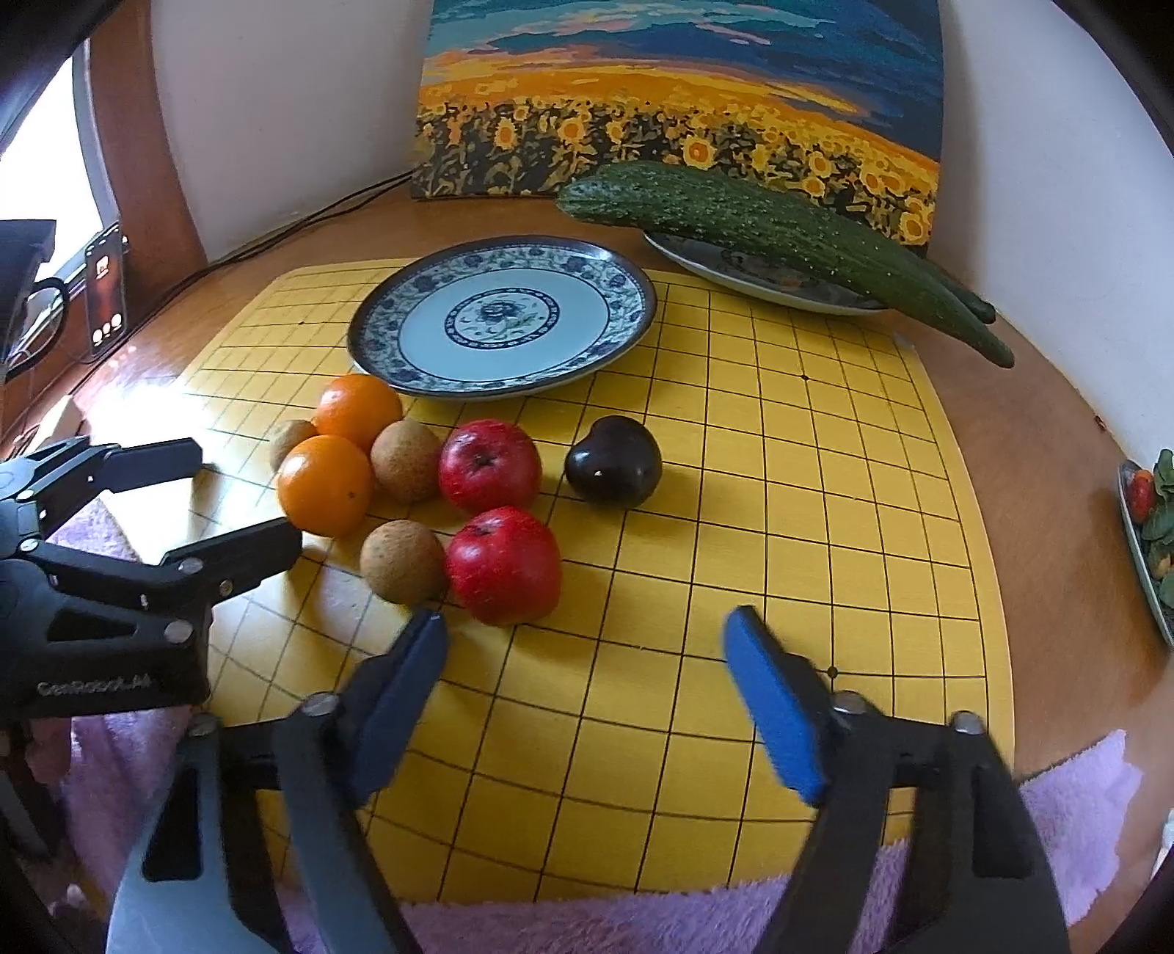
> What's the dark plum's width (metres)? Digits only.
0.028
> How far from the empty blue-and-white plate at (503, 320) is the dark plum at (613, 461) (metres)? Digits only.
0.114
